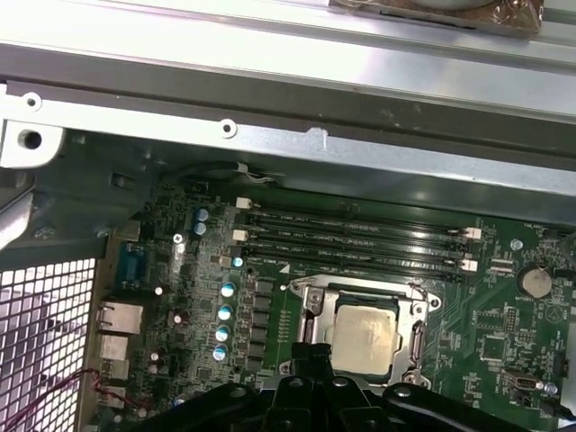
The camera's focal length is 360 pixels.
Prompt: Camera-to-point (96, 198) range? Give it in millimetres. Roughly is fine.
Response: 143 mm

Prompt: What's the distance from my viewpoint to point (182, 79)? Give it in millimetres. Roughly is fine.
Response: 89 mm

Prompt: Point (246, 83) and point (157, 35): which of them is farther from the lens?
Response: Point (157, 35)

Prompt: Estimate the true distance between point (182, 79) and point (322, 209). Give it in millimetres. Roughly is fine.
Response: 160 mm

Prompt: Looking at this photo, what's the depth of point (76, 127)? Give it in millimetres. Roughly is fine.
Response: 90 mm

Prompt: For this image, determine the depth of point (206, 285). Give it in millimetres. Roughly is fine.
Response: 237 mm

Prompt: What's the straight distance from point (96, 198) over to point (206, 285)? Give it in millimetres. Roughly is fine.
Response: 110 mm

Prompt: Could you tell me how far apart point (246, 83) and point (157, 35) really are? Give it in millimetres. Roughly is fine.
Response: 219 mm

